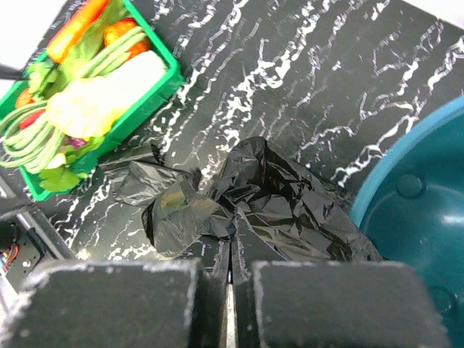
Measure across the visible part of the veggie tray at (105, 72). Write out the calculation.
Actual size ≈ 35.6 cm
Edge pixels: (10, 167), (149, 28)
Size in pixels = √((149 - 10)² + (167 - 28)²) = 197 px
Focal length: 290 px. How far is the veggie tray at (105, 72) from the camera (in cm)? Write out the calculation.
Depth = focal length × actual size / size in pixels = 290 × 35.6 / 197 = 52.4 cm
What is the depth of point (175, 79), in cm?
49.3
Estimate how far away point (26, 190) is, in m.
0.625
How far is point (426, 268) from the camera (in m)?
0.383
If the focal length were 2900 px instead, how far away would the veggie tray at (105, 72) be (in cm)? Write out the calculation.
Depth = focal length × actual size / size in pixels = 2900 × 35.6 / 197 = 524.1 cm
